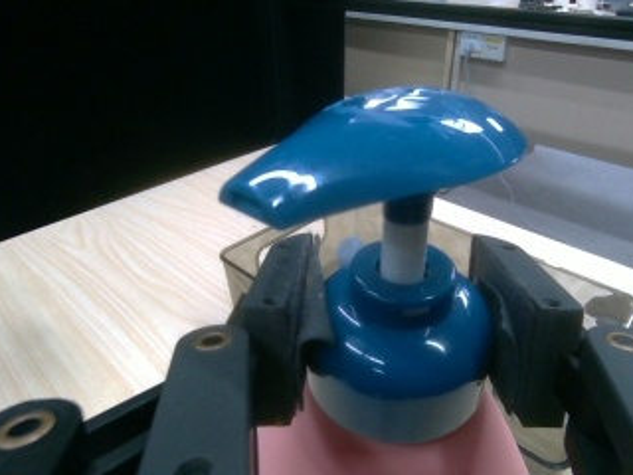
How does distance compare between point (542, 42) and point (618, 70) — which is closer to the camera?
point (618, 70)

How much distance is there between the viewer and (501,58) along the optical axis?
1.448 m

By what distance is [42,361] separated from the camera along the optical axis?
1.177ft

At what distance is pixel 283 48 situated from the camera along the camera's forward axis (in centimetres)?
144.7

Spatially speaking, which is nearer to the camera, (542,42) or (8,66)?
(8,66)

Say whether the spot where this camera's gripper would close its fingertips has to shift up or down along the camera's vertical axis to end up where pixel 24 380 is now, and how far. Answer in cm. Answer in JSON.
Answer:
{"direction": "down", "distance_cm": 10.3}

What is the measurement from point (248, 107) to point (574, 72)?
1.074 metres

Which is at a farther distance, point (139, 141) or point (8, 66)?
point (139, 141)

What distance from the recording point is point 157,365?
348 millimetres

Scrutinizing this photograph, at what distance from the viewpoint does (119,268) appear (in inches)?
18.10

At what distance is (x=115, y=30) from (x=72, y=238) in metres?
0.775

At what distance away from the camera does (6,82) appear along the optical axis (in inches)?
36.99

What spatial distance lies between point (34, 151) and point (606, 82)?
1.583 metres

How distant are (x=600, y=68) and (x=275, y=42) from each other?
1031 millimetres

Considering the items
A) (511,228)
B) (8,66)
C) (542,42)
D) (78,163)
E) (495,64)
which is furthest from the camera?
(495,64)

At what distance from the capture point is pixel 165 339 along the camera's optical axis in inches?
14.58

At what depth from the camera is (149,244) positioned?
495 mm

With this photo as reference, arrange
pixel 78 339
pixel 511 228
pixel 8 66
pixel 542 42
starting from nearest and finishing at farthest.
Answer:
pixel 78 339
pixel 511 228
pixel 8 66
pixel 542 42

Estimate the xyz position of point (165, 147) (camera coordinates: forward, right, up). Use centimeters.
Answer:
(128.2, -43.5, 26.1)

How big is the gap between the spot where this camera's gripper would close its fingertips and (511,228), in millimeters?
434

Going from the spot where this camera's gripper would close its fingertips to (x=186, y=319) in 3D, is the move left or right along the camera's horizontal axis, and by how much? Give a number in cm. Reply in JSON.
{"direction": "left", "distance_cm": 13.2}

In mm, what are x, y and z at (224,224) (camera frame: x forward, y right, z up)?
(523, -108, 15)

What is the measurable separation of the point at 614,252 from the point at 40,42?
5.936ft

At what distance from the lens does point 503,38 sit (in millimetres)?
1415

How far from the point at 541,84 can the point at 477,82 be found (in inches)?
9.07

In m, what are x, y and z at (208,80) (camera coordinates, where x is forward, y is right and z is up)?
(1.313, -0.320, 0.471)

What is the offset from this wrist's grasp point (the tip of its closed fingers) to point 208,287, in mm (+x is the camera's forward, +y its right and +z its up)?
(314, -121, -42)
